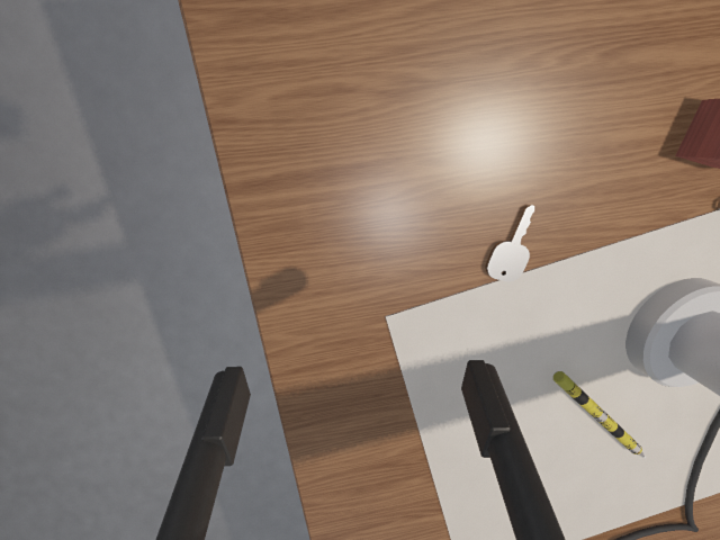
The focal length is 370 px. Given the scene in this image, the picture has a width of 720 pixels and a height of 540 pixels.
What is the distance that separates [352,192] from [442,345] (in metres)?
0.134

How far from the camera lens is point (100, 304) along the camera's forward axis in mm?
1062

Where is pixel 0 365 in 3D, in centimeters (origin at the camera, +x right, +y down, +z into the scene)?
(-105.9, 28.0, 108.4)

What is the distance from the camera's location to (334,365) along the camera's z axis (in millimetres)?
274

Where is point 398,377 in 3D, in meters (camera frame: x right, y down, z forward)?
(0.030, 0.083, 0.285)

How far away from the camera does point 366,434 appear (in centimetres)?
30.0

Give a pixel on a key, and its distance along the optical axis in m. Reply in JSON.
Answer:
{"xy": [511, 252], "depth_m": 0.255}

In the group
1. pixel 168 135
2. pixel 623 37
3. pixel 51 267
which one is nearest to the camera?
pixel 623 37

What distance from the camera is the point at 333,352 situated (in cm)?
27.0

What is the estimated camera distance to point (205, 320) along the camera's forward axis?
1121 mm

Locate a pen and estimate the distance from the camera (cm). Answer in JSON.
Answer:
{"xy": [597, 413], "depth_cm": 31.0}

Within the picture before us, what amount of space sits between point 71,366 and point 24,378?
14.2cm

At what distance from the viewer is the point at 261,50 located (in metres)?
0.200

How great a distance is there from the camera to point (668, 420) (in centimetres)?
34.0

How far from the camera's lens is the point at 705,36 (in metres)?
0.228

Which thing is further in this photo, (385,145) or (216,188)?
(216,188)

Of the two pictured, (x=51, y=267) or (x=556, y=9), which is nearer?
(x=556, y=9)

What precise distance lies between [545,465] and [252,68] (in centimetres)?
39.4

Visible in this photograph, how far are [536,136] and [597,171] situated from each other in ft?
0.176
